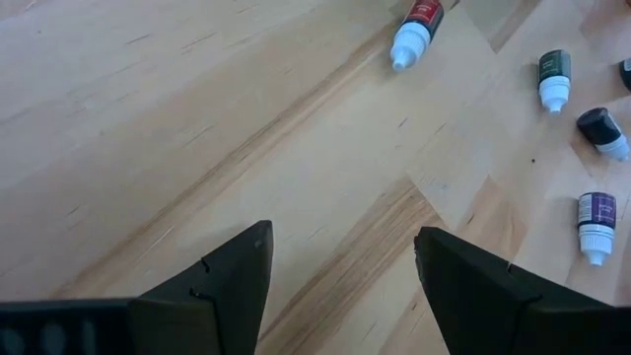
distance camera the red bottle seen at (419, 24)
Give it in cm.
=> It's 16.5 centimeters away.
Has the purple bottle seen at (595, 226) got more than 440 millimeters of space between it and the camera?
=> nope
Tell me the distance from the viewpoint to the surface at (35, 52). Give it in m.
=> Somewhere near 0.101 meters.
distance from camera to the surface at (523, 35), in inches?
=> Approximately 9.4 inches.
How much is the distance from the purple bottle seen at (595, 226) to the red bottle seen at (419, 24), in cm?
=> Around 17.2 centimeters.
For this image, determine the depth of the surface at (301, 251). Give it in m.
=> 0.126 meters, roughly.
